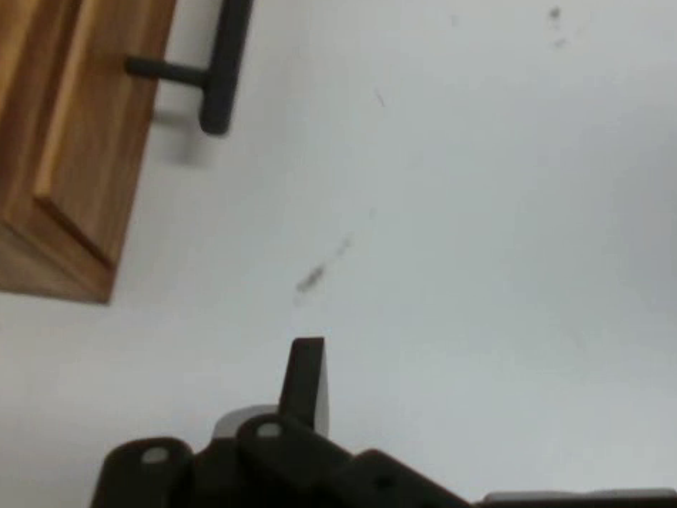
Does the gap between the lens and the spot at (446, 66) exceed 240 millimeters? Yes
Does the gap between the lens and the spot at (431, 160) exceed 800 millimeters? No
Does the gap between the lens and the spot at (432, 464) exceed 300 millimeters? Yes
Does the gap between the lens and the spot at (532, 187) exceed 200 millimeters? Yes
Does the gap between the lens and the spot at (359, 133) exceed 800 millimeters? No
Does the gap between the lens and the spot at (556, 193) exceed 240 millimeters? Yes
